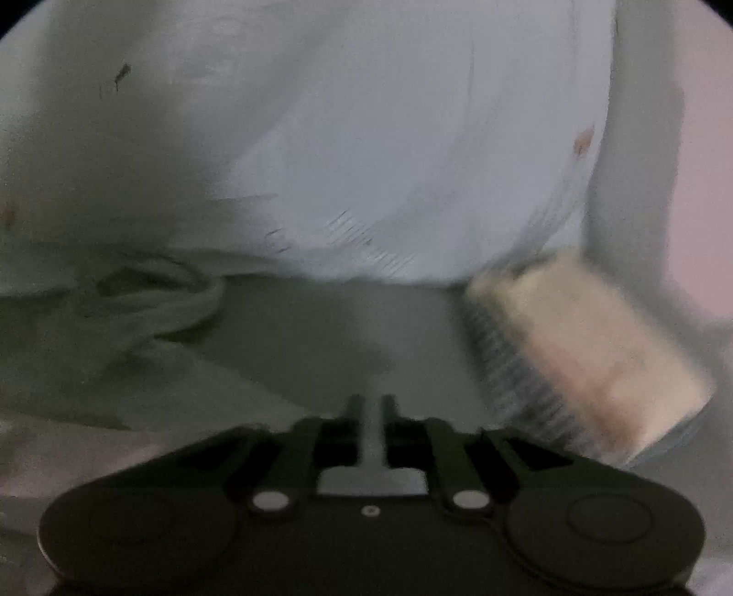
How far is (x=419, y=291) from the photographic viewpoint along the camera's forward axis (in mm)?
460

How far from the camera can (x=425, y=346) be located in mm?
383

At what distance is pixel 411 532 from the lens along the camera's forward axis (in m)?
0.048

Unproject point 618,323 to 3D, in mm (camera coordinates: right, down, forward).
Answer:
(249, 6, 282)

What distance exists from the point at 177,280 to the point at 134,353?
130 mm

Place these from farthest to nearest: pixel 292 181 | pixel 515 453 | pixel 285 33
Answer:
pixel 292 181
pixel 285 33
pixel 515 453

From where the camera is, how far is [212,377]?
30.8cm

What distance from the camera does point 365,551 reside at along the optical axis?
1.71 inches

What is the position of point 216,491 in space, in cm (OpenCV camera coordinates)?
(-3.0, 3.4, 5.4)

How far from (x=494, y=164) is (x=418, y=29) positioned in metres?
0.190

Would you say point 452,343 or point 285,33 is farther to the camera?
point 452,343

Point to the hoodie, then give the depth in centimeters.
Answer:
[137, 321], 33.7 centimeters

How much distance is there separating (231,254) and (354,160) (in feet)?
0.638

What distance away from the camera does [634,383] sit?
0.755ft

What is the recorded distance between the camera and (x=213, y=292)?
1.289 ft

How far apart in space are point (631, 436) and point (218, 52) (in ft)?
1.710

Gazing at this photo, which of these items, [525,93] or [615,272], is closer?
[525,93]

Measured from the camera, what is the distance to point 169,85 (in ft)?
0.823
